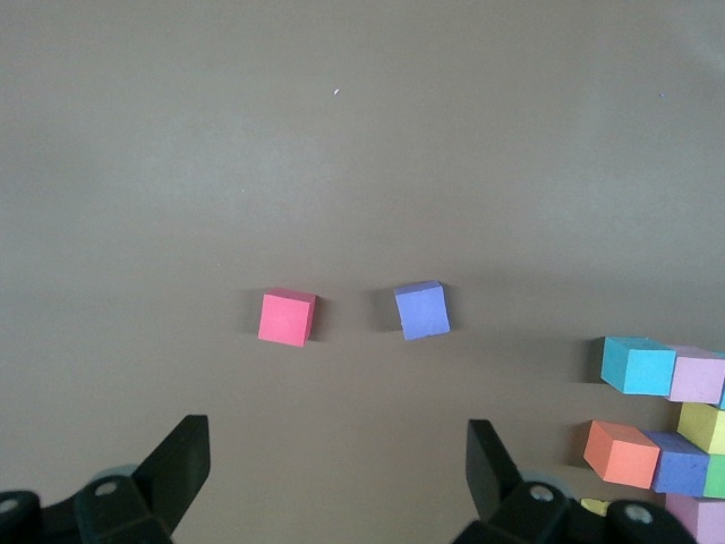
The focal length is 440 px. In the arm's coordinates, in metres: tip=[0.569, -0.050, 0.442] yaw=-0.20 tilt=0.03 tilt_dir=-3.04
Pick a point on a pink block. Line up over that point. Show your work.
Pink block: pixel (286, 323)
Spot straight below the gripper: (368, 290)
Offset right in the image ≈ -0.103 m
Offset up in the image ≈ -0.033 m
Image right, in the arm's axes = (cos(yaw), sin(yaw)) = (cos(-0.20), sin(-0.20)) = (0.980, -0.199)
Image up, in the arm's axes = (-sin(yaw), cos(yaw)) = (0.199, 0.980)
Move = offset right × image right + offset up × image up = -0.103 × (0.980, -0.199) + (-0.033) × (0.199, 0.980) = (-0.108, -0.012) m
Target = tip + move = (0.569, -0.050) + (-0.108, -0.012) = (0.461, -0.062) m
Distance to move = √((-0.108)² + (-0.012)²) = 0.109 m
Lined up already (within 0.02 m)? 0.109 ≥ 0.02, so no
